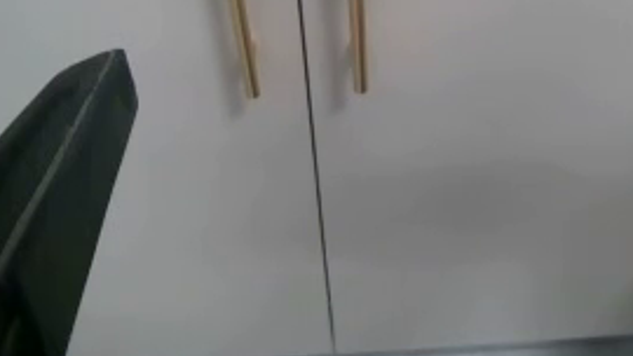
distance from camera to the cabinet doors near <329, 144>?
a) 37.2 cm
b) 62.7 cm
b)

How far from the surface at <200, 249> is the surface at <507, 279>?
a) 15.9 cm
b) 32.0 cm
b)

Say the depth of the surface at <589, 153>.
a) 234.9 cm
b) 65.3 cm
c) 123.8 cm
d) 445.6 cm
b)

